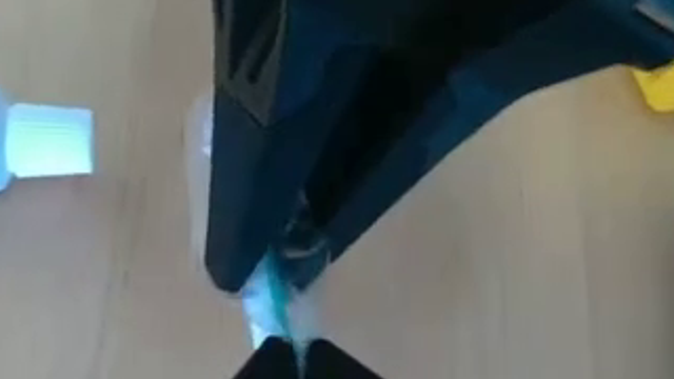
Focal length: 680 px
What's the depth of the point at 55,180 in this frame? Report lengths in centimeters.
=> Roughly 16.5 cm from the viewpoint.
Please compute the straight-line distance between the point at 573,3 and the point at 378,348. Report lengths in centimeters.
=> Best guess: 10.2 cm.
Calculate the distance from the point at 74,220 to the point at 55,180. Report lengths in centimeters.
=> Around 1.2 cm.
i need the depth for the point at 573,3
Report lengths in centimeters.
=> About 11.1 cm.
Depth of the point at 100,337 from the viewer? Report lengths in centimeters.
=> 15.3 cm, roughly.
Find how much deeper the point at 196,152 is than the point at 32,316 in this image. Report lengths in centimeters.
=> It's 3.5 cm deeper.
